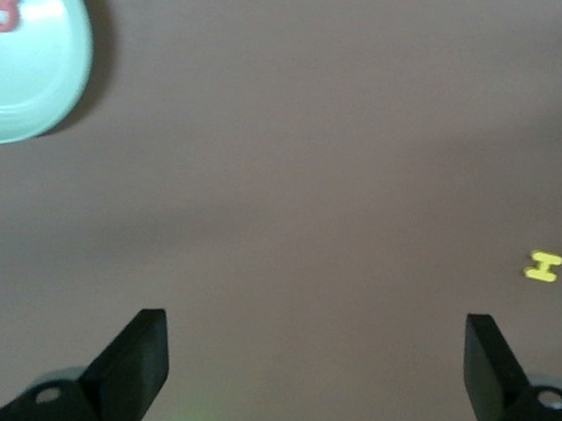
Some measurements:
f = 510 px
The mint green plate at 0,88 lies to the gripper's left.
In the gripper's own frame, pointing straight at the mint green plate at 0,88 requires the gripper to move up.
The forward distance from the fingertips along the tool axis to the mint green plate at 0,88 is 12 inches.
